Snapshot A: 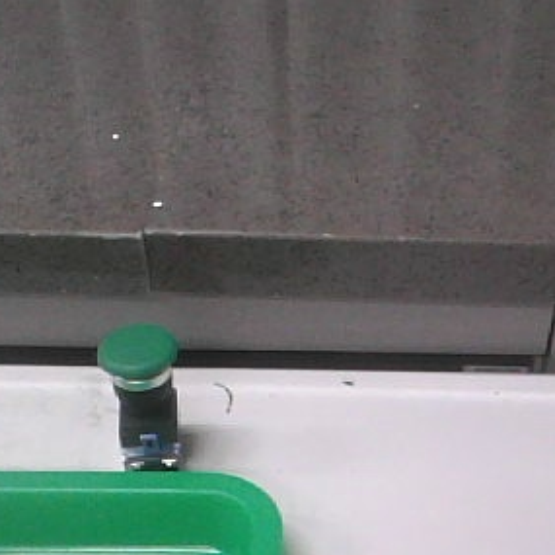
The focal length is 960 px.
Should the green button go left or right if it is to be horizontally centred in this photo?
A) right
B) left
A) right
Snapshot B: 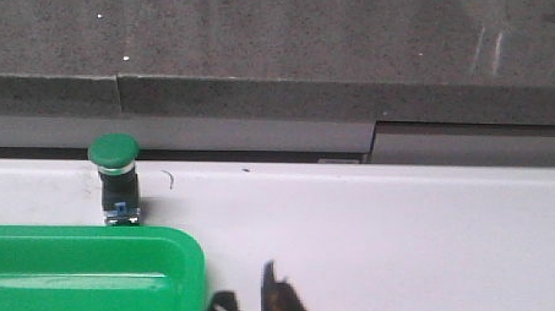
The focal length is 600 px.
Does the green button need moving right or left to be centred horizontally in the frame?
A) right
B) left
A) right
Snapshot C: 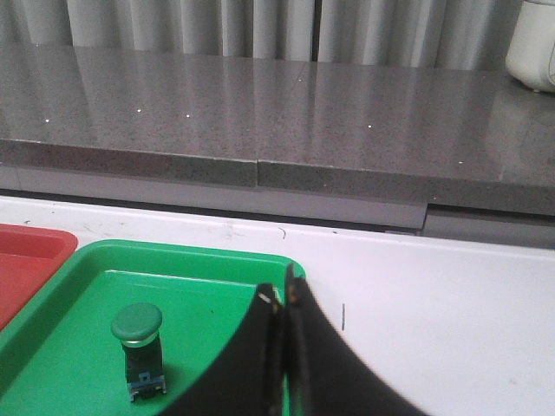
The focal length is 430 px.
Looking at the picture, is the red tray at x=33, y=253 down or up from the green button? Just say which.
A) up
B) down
A) up
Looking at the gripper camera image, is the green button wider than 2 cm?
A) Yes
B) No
A) Yes
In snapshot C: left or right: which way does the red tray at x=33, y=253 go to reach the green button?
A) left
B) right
B) right
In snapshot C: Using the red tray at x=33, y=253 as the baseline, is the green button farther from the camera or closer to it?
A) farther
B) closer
B) closer
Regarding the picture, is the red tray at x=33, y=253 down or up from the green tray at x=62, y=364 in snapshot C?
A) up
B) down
A) up
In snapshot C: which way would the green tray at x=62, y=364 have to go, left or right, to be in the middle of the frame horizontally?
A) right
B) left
A) right
